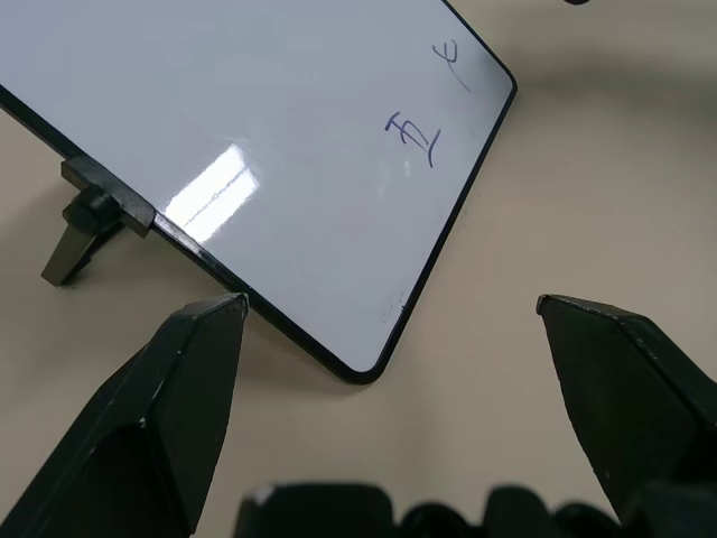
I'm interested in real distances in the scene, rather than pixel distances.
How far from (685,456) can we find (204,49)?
19.9 cm

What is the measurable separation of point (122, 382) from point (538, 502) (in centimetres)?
5.8

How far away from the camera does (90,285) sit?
0.693 feet

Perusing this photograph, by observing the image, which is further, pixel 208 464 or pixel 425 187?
pixel 425 187

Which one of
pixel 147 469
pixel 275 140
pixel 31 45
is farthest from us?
pixel 275 140

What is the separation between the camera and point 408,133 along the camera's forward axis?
238mm

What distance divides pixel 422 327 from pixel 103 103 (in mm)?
151

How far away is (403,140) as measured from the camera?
0.234m

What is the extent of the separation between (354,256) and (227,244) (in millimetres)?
55

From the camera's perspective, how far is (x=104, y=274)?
21.5 cm

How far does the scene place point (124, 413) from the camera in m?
0.059

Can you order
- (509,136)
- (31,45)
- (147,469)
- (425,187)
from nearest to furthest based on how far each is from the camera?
(147,469)
(31,45)
(425,187)
(509,136)

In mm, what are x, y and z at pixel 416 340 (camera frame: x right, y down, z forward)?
(25, 30, 195)

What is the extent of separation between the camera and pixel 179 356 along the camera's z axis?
6.7 centimetres

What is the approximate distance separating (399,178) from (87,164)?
0.136 m

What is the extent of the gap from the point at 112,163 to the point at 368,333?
11.3 centimetres

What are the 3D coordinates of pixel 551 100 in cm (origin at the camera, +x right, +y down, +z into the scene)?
(14.3, -12.7, 32.5)

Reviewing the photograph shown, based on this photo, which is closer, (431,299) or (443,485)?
(443,485)

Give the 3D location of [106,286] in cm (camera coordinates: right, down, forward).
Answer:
(-12.1, 0.7, 21.1)

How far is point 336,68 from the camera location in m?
0.221

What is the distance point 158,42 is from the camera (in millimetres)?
169

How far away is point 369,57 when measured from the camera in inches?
9.38
